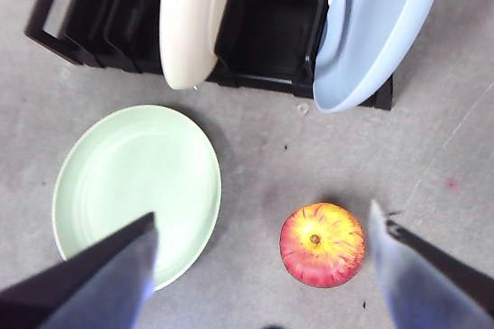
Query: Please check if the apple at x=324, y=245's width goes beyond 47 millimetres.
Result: yes
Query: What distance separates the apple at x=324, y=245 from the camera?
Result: In this image, the depth of the apple at x=324, y=245 is roughly 12.9 inches.
